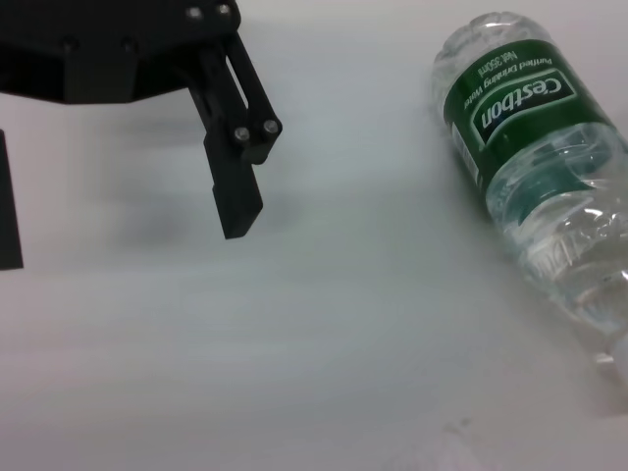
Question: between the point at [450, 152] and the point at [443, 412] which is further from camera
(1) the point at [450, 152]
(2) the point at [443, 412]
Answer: 1

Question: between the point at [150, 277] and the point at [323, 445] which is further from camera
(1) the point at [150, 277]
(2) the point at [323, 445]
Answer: 1

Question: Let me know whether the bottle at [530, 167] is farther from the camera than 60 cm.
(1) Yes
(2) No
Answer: 2

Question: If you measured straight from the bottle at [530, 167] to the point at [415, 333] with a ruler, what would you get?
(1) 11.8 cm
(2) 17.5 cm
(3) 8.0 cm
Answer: 3

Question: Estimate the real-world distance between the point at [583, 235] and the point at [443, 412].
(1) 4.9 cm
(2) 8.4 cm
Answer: 2

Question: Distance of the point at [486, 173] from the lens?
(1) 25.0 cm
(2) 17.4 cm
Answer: 1

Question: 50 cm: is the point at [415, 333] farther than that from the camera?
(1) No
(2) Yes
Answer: 1

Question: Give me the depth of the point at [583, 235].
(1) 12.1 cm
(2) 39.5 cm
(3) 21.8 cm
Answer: 3

